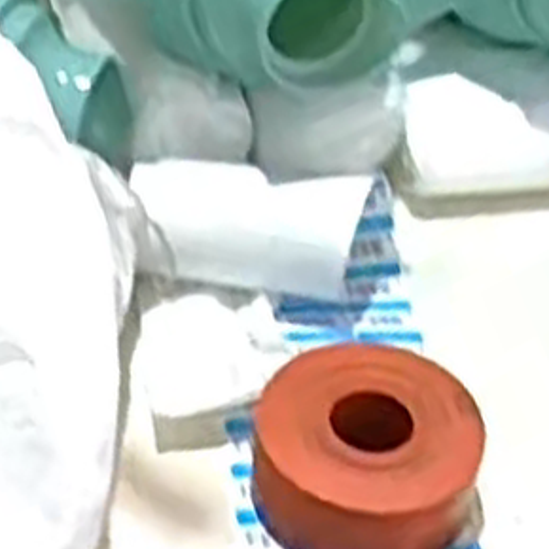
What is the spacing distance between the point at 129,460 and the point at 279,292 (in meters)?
0.125

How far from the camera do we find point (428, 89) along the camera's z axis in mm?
770

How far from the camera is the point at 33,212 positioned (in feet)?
1.327

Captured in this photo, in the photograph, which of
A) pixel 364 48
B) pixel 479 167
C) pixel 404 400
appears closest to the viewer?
pixel 404 400

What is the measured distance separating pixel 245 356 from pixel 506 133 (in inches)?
8.74

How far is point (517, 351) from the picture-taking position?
68.5 centimetres

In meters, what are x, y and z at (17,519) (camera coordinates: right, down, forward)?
(-0.069, 0.066, 0.375)

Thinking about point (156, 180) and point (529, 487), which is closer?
point (529, 487)

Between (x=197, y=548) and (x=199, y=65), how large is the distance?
0.274m

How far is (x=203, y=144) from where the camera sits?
0.753m

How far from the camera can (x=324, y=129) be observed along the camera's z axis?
76.2cm

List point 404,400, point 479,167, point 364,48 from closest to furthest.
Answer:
point 404,400 < point 364,48 < point 479,167

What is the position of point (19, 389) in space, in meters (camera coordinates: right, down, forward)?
(-0.070, 0.031, 0.379)

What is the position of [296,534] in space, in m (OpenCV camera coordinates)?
(0.010, 0.112, 0.589)

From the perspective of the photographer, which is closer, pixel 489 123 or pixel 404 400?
pixel 404 400

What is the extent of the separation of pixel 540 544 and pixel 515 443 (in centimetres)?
5.5

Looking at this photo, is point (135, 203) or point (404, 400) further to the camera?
point (135, 203)

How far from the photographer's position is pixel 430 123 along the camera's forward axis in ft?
2.515

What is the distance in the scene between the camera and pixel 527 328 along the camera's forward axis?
70.1 cm

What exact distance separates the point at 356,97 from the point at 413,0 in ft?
0.252

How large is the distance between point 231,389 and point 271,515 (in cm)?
6.9

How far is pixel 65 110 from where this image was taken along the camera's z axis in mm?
660

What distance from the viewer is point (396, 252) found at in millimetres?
733
